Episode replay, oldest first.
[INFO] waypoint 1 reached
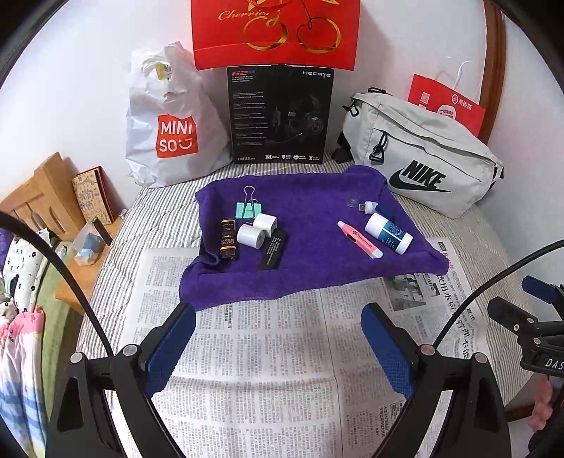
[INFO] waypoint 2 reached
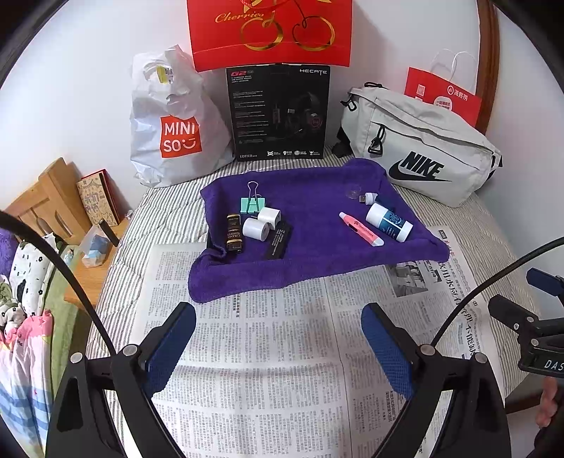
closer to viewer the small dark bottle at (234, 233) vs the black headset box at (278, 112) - the small dark bottle
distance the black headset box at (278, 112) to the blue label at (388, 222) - 31.5 centimetres
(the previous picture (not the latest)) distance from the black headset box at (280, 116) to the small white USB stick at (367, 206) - 25.3 centimetres
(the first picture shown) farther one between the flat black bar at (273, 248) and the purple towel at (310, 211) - the purple towel
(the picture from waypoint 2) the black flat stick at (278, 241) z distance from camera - 30.9 centimetres
